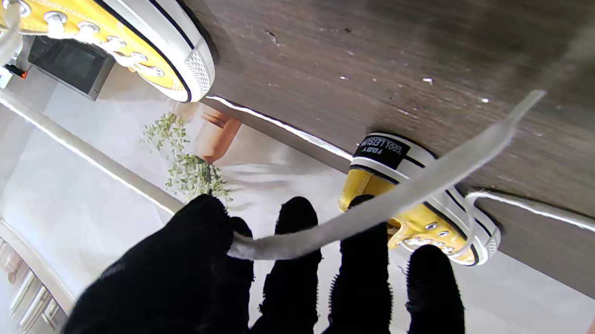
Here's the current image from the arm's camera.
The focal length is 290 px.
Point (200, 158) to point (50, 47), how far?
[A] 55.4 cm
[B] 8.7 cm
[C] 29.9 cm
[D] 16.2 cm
A
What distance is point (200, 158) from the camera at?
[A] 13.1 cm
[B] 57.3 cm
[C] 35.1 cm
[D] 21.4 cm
B
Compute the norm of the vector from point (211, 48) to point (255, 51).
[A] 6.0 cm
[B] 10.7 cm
A
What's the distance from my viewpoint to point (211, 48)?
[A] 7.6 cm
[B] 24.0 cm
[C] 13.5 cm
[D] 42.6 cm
B
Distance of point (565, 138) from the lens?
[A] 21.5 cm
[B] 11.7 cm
B
